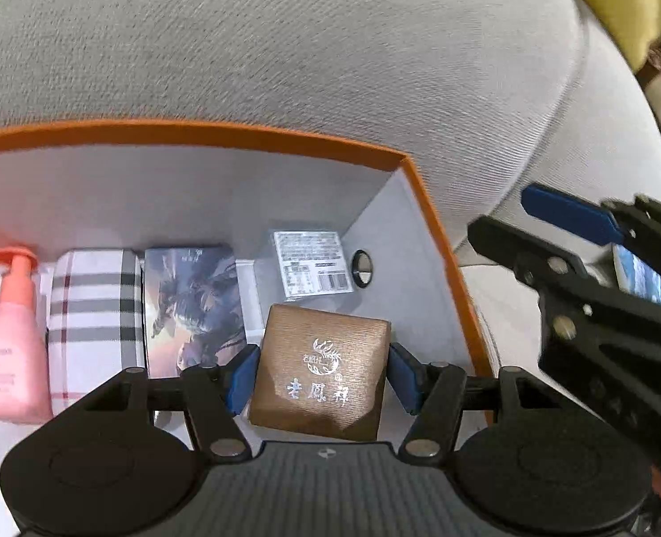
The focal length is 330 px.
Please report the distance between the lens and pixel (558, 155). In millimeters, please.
232
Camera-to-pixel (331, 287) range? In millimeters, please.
179
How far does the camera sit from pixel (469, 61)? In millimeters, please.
150
